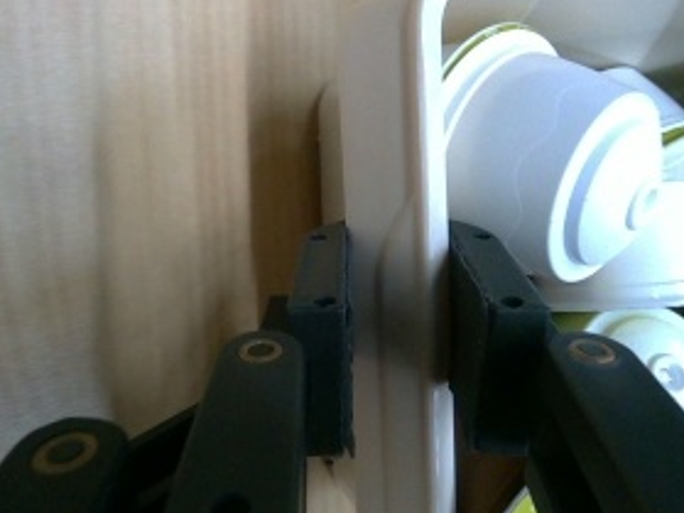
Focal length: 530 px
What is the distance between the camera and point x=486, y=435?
I'd estimate 7.7 cm.
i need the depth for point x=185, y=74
Estimated at 11.2 cm.
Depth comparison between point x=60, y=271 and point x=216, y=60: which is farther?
I'd go with point x=216, y=60.
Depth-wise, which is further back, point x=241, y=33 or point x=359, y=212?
That's point x=241, y=33.
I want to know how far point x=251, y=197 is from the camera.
13.0 cm from the camera.
